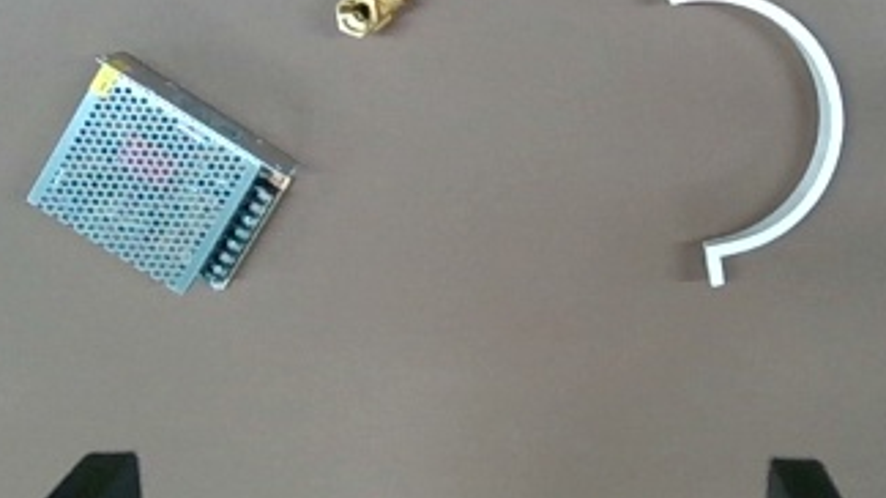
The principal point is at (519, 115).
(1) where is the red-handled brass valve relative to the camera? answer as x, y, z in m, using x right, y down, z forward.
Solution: [-0.088, -0.061, 0.615]
